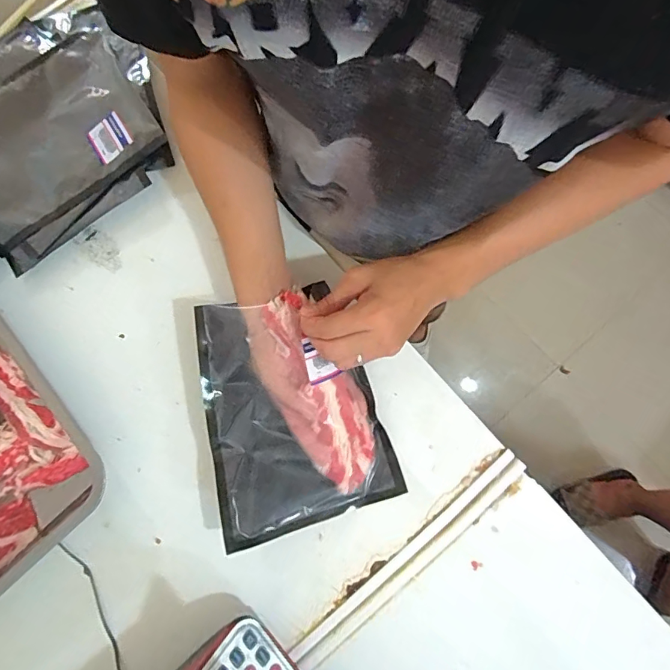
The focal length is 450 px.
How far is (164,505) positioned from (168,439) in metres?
0.07

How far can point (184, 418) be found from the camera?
0.51 m

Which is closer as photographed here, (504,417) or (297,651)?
(297,651)

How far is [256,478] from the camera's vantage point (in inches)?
18.67

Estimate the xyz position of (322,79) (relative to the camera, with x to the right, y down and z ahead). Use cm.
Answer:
(-0.9, -15.8, 26.1)

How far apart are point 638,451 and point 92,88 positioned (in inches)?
70.35

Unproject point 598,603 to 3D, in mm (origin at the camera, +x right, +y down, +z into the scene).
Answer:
(264, 268, 520)

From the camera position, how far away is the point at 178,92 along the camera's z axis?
396 millimetres

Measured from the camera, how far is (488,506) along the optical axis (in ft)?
1.70

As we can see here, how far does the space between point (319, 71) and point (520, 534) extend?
49.1 cm

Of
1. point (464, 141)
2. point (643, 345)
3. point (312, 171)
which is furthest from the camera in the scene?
point (643, 345)

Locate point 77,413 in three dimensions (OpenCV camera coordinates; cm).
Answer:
(-29.4, 8.7, 49.5)

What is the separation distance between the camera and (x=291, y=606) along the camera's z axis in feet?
1.64

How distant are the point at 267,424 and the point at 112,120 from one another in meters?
0.40

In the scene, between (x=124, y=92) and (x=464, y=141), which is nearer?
(x=464, y=141)

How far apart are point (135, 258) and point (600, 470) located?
5.033ft

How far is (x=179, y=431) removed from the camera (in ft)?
1.68

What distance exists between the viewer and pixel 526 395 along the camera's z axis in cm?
166.3

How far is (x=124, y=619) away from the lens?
50.2 cm

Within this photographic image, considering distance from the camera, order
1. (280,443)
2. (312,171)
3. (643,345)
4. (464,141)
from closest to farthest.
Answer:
1. (464,141)
2. (312,171)
3. (280,443)
4. (643,345)

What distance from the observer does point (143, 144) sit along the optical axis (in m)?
0.49

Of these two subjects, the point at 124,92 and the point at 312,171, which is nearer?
the point at 312,171

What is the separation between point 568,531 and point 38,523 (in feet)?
1.87
